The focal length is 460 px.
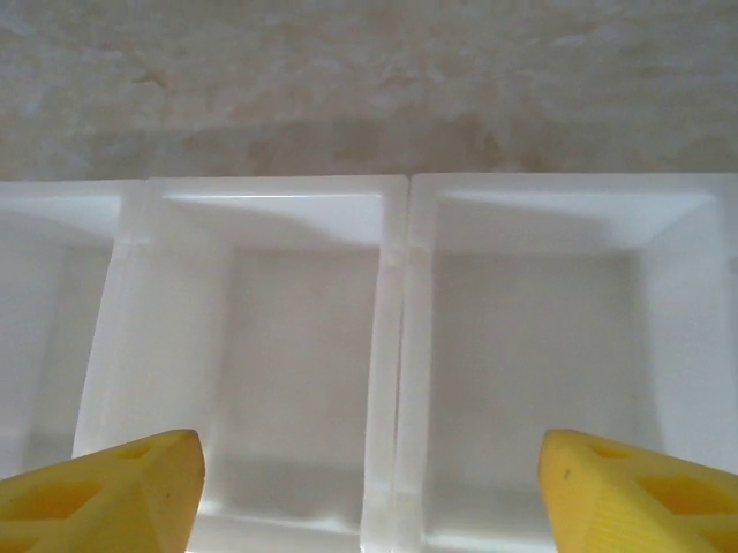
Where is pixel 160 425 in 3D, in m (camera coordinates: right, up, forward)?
(-0.096, -0.067, 0.208)

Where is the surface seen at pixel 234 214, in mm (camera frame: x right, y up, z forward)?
(-63, 31, 212)

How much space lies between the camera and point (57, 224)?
24.7 centimetres

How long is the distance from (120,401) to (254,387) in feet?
0.257

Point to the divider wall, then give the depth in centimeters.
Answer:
[390, 346], 17.0 centimeters

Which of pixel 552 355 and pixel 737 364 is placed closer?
pixel 737 364

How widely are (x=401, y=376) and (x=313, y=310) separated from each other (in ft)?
0.337

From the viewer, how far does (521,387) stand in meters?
0.231

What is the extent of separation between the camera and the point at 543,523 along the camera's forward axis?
216mm

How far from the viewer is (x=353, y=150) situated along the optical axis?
281mm

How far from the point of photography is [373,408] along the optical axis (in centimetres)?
16.6

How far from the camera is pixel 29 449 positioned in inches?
10.62

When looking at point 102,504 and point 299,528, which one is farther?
point 299,528

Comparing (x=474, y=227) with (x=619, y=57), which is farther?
(x=619, y=57)

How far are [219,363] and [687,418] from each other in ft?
0.737

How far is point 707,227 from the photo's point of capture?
0.166m

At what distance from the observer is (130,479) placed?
6.9 cm

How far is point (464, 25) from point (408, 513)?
0.921ft
